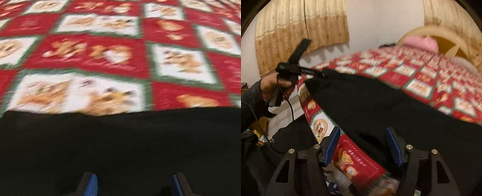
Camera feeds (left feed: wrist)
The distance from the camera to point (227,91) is 225 mm.
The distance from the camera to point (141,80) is 224 mm.
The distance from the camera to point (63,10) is 375 mm.
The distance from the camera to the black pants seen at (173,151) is 146 mm.
